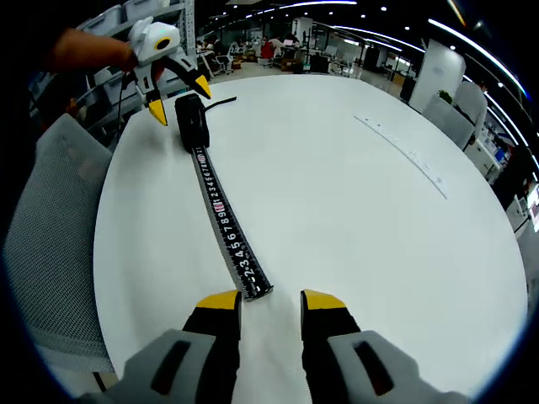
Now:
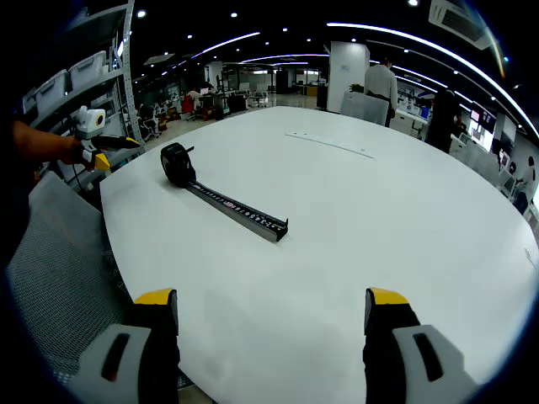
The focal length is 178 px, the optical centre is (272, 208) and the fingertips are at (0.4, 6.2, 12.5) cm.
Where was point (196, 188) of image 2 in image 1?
[199, 160]
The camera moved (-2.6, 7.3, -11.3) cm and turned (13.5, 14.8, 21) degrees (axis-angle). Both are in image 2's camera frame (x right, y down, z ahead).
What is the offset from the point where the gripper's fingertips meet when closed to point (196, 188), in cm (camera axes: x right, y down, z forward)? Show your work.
Match in image 1: (199, 160)
Lens distortion: small
Corrected for the turn = (199, 160) rotated by (-13.5, -14.8, -21) degrees = (133, 241)
Shift in x = 133 - 196 = -63 px
Pixels from centre = 133 - 272 = -139 px
Depth = (focal length · move right - pixels from centre · move ahead) / shift = (178 · (-2.6) - (-139) · (-11.3)) / (-63) = (-462.8 - 1570.7) / (-63) = -2033.5 / (-63) = 32.3 cm
Right of the camera ≈ -14.8 cm
Down from the camera ≈ -3.9 cm
Offset = (right, down, depth) - fingertips = (-14.8, -3.9, 32.3) - (0.4, 6.2, 12.5) = (-15.2, -10.1, 19.8) cm
Is that point where the fingertips would close? no
